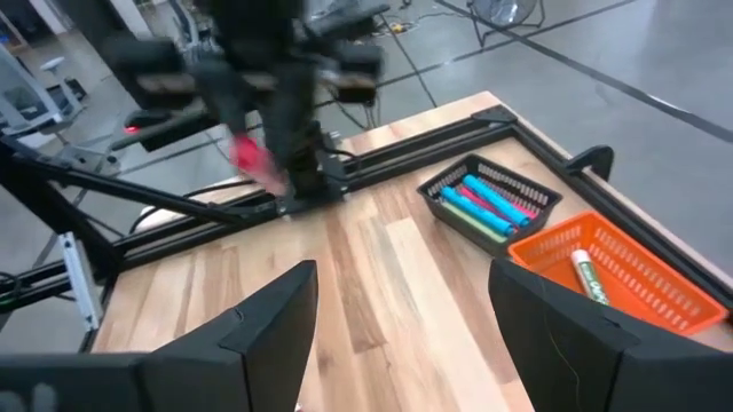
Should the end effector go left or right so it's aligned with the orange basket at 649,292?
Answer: right
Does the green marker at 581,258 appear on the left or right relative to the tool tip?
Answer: right
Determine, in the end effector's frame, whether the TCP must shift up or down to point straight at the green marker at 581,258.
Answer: down
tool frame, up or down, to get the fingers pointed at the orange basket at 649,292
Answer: down
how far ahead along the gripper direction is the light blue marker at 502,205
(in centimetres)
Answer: 36.5
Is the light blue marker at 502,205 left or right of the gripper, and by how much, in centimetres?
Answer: 16.7 right
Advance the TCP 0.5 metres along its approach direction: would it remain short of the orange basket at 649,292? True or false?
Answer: False.
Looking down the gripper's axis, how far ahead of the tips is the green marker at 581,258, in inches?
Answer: 11.0
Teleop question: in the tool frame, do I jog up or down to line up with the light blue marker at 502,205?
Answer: down
